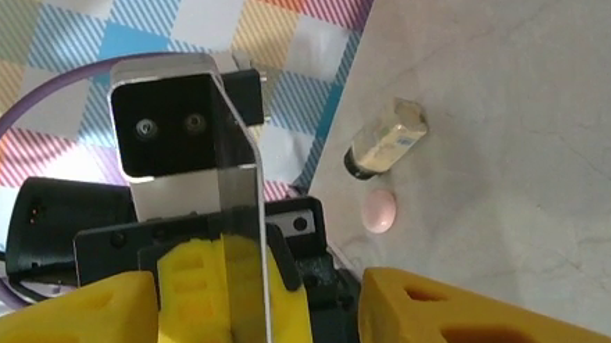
how wide would u say the pink disc at (x=379, y=208) is
Roughly is fine.
Approx. 4 centimetres
Please tell me the depth of the pink disc at (x=379, y=208) as seen from the camera. Roughly is fine.
Approx. 61 centimetres
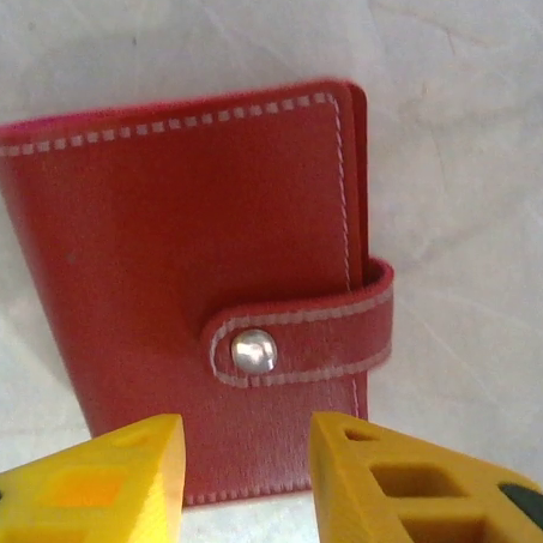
how wide would u say the shut red card holder at (x=182, y=284) is
Roughly is fine.
Approx. 8 centimetres
Please tell me the depth of the shut red card holder at (x=182, y=284) as seen from the camera. Roughly is fine.
Approx. 10 centimetres
